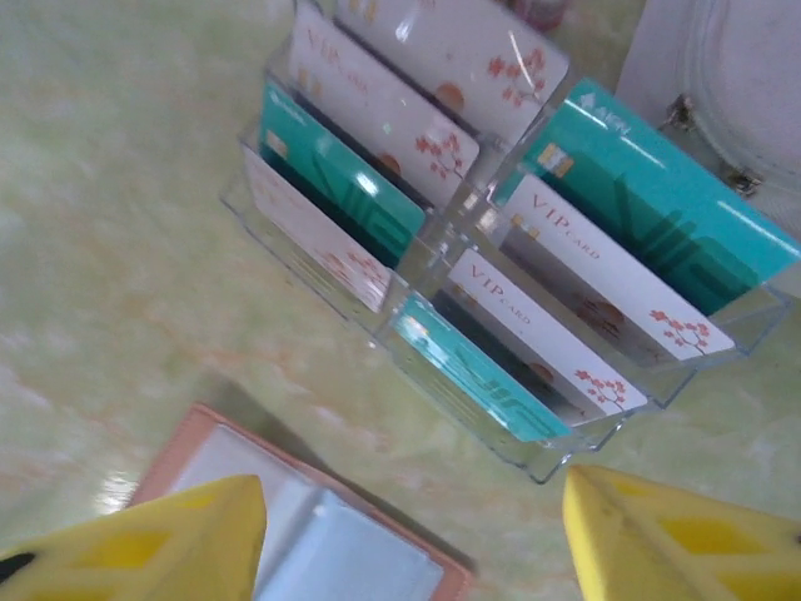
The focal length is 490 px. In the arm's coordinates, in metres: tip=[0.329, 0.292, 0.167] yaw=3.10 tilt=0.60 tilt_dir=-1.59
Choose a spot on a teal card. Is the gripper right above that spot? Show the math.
Teal card: at (663, 207)
Spot straight below the gripper: (417, 423)
Error right in the image ≈ 0.083 m
Error up in the image ≈ 0.075 m
Image right, in the arm's axes = (cos(yaw), sin(yaw)) = (cos(3.10), sin(3.10)) = (-0.999, 0.042)
Image up, in the arm's axes = (-sin(yaw), cos(yaw)) = (-0.042, -0.999)
Move = error right · image right + error up · image up = 0.083 · (-0.999, 0.042) + 0.075 · (-0.042, -0.999) = (-0.086, -0.071) m
New position = tip + move = (0.329, 0.292) + (-0.086, -0.071) = (0.243, 0.221) m
Length of the move = √((-0.086)² + (-0.071)²) = 0.112 m
Lined up (within 0.02 m)? 0.112 ≥ 0.02, so no
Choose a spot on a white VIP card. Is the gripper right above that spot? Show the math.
White VIP card: at (352, 88)
Spot straight below the gripper: (417, 423)
Error right in the image ≈ -0.020 m
Error up in the image ≈ 0.130 m
Image right, in the arm's axes = (cos(yaw), sin(yaw)) = (cos(3.10), sin(3.10)) = (-0.999, 0.042)
Image up, in the arm's axes = (-sin(yaw), cos(yaw)) = (-0.042, -0.999)
Move = error right · image right + error up · image up = -0.020 · (-0.999, 0.042) + 0.130 · (-0.042, -0.999) = (0.015, -0.131) m
New position = tip + move = (0.329, 0.292) + (0.015, -0.131) = (0.344, 0.161) m
Length of the move = √(0.015² + (-0.131)²) = 0.132 m
Lined up (within 0.02 m)? 0.132 ≥ 0.02, so no
